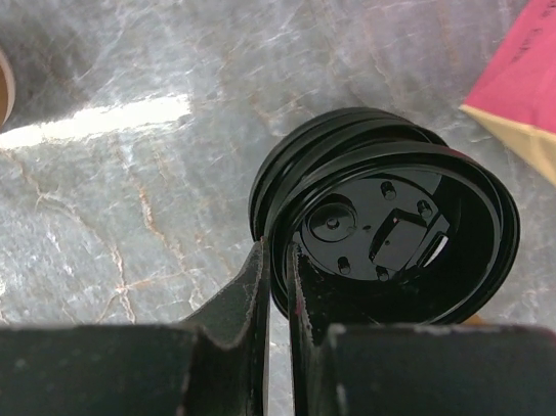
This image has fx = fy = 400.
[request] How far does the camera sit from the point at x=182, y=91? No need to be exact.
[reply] The camera is 0.19 m from the point at x=182, y=91.
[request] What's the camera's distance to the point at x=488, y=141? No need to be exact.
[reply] The depth is 0.22 m.
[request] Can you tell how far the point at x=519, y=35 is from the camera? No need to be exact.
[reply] Roughly 0.18 m.
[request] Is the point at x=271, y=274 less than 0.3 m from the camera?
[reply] Yes
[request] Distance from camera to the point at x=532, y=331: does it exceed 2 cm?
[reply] Yes
